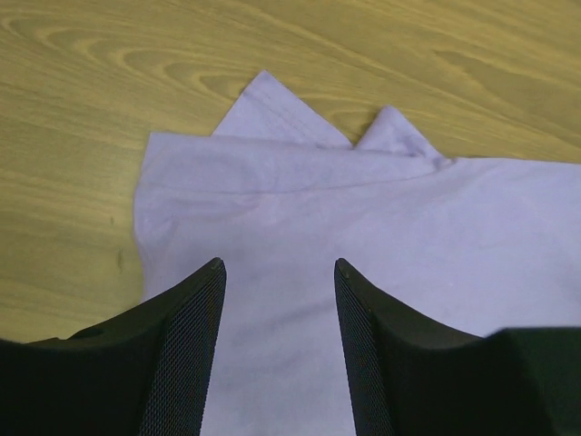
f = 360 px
1. Depth check: which is nearer the camera, point (414,51) or point (64,343)?
point (64,343)
2. If I'm looking through this camera, how far away is point (504,110) (cm)? A rough figure will do.
29
3. If I'm looking through this camera, how far away is point (503,253) (cm)? A rough figure will do.
29
4. Let me know the depth of point (219,229). Use cm. A rough figure will do.
24
5. dist point (219,229) to point (133,313) (cm)? A rough figure will do.
16
6. Is the gap between the camera and point (133,313) smaller than 20 cm? (Y/N)
Y.
7. distance point (504,110) and point (64,343)
Use cm. A rough figure will do.
34
8. Is the separation between point (395,286) and the camera under 10 cm? (Y/N)
N.
